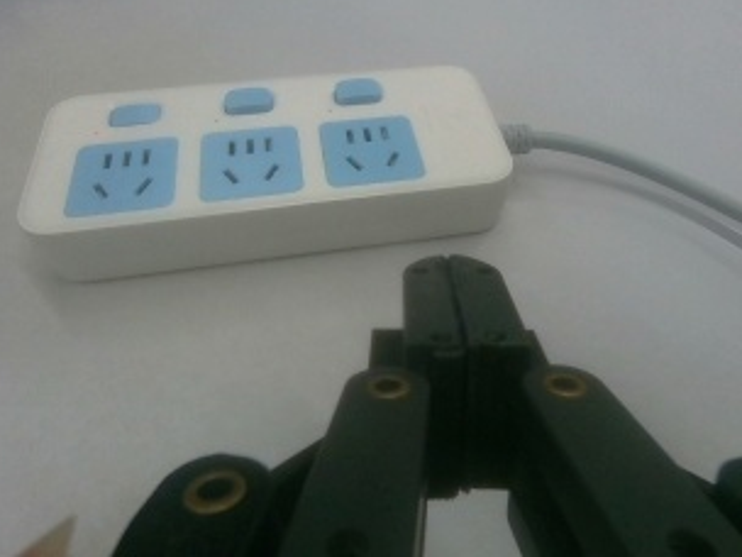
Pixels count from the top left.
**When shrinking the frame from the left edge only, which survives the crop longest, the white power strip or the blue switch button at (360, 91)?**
the blue switch button

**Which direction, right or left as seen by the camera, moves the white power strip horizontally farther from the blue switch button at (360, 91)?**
left

